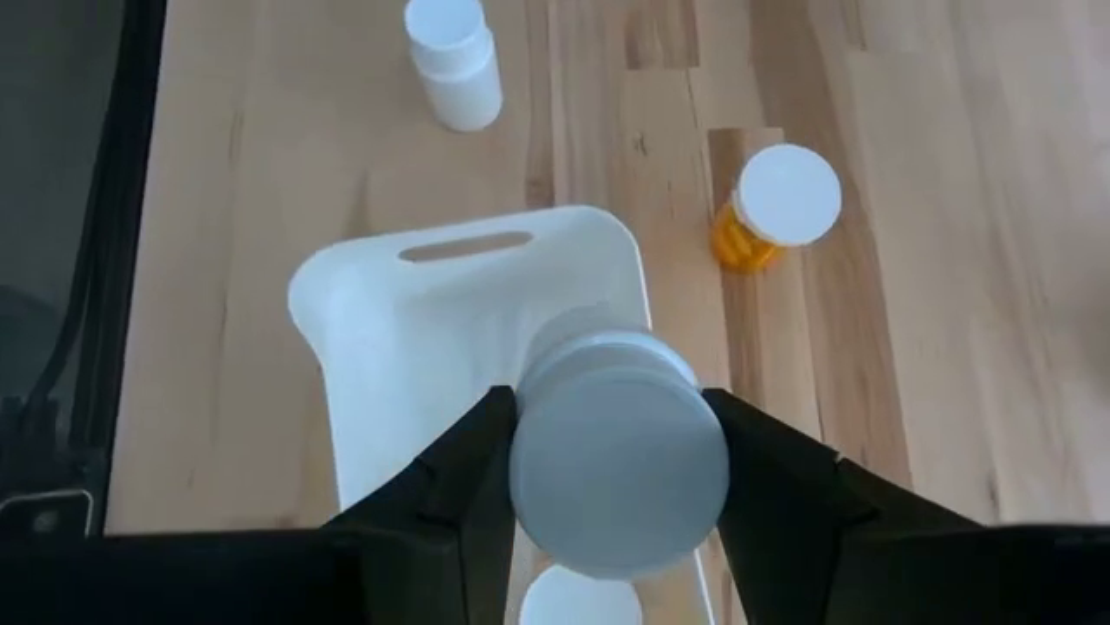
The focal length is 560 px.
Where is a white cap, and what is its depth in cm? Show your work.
Pixel: (788, 190)
Opposite edges: (751, 159), (825, 232)
Size in pixels = sqrt((825 - 751)**2 + (232 - 159)**2) = 104 px
Real size ~ 4.5 cm
Depth = focal length * real size / size in pixels = 560 * 4.5 / 104 = 24.2 cm
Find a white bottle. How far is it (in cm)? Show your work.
Pixel: (453, 51)
Opposite edges: (416, 70), (494, 55)
Size in pixels = sqrt((494 - 416)**2 + (70 - 55)**2) = 79 px
Real size ~ 3.9 cm
Depth = focal length * real size / size in pixels = 560 * 3.9 / 79 = 27.6 cm
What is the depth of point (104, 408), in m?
0.283
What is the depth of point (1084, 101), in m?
0.326
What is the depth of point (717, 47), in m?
0.333
